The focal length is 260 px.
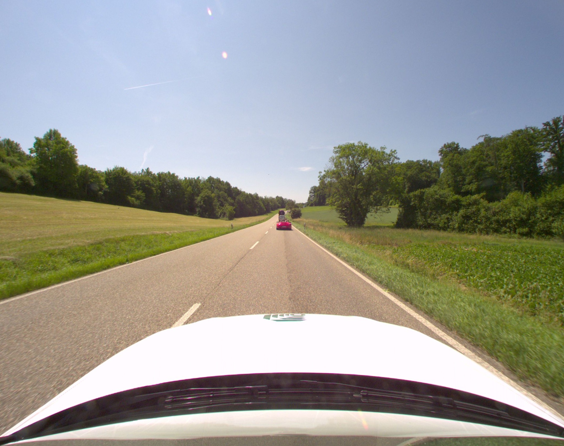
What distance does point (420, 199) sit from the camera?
55532mm

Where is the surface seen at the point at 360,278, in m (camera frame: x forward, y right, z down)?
(6.50, 1.97, 1.36)

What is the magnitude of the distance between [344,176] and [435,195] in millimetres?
17953

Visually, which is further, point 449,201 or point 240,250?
point 449,201

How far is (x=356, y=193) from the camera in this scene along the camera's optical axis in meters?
62.6

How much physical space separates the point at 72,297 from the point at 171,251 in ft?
23.5

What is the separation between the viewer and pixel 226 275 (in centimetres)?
678

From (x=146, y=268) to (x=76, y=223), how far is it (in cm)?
1369

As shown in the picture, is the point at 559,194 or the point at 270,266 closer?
the point at 270,266

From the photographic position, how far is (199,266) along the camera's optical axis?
803cm

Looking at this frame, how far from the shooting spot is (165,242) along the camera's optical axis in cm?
1620

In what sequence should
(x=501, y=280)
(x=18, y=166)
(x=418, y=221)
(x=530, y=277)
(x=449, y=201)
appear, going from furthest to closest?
1. (x=18, y=166)
2. (x=418, y=221)
3. (x=449, y=201)
4. (x=530, y=277)
5. (x=501, y=280)

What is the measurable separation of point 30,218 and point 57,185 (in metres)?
62.8

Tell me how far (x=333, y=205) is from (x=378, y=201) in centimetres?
1019

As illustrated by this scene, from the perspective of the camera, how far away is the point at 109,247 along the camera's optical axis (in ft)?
37.6

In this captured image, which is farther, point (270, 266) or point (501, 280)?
point (501, 280)

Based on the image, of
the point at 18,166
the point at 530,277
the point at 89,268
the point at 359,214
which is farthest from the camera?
the point at 18,166

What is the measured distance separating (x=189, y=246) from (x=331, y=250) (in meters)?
7.68

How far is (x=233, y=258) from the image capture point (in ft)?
31.9

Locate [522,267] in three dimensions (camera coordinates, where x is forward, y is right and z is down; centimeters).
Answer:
(1372, 1271, 230)

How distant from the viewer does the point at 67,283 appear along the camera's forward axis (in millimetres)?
6132

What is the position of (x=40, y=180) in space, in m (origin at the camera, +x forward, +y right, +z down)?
(61.69, -58.26, -10.20)

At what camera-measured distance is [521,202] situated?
39.6 meters
